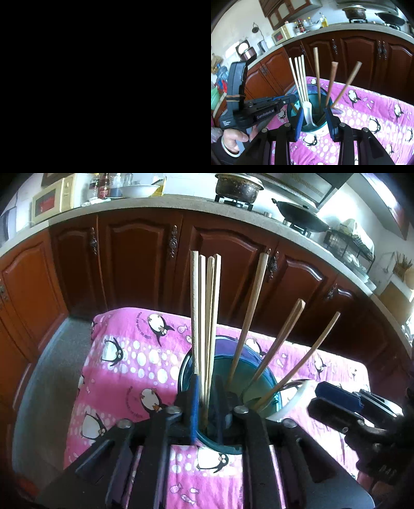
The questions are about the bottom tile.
Q: Camera distance of the pink penguin cloth at [124, 359]?
A: roughly 0.25 m
Q: I'm trying to figure out if point [166, 208] or the teal utensil holder at [251, 368] is closer to the camera. Which?
A: the teal utensil holder at [251, 368]
Q: What's the camera's distance to point [165, 319]?
A: roughly 0.29 m
Q: What distance separates point [239, 395] from the camera?
A: roughly 0.19 m
Q: What depth does the camera see point [80, 314] at?
A: roughly 0.85 m
Q: Depth reading at point [71, 293]?
A: roughly 0.71 m
Q: Checking: how far is point [270, 426] from my camera right now?
A: roughly 0.07 m
